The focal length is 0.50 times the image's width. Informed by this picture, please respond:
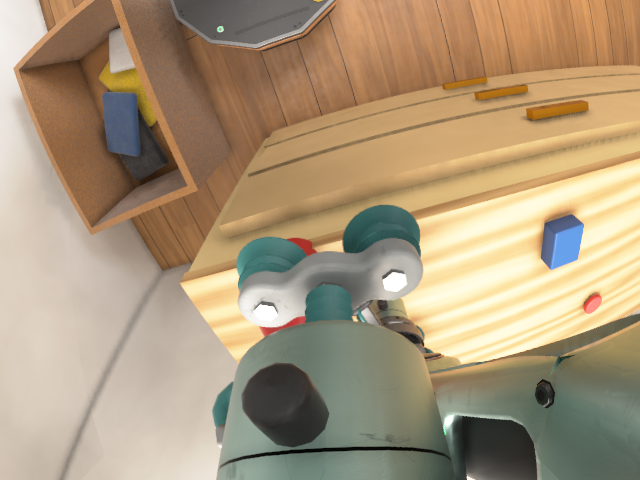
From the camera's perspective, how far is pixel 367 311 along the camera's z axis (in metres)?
0.301

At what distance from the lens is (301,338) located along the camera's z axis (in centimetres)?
6.4

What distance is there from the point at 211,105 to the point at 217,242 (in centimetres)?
82.0

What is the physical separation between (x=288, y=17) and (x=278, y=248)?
913mm

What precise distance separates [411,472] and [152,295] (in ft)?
5.202

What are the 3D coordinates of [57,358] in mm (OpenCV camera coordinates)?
(-904, 408, 781)

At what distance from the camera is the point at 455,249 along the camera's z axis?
16.45 inches

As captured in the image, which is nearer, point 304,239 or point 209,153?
point 304,239

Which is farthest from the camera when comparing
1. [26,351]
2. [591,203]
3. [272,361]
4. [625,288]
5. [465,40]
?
[465,40]

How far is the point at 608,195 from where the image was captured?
14.44 inches

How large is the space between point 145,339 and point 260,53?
3.919 feet

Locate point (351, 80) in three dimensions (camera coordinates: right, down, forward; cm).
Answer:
(11.9, -60.1, 109.5)

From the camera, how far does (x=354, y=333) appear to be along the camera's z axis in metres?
0.064

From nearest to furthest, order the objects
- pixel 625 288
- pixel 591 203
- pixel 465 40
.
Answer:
pixel 591 203 → pixel 625 288 → pixel 465 40

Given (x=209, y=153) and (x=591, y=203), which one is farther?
(x=209, y=153)

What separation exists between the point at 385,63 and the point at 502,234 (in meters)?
0.925

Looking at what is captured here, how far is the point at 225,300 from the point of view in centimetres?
46.4

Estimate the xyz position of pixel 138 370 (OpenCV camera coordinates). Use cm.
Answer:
(-65.7, 47.2, 95.8)

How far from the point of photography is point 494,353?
21.82 inches

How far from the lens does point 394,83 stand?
1.098m

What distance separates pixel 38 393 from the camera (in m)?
0.651

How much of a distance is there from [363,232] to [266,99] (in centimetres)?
116.7

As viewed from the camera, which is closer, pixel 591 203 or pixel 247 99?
pixel 591 203
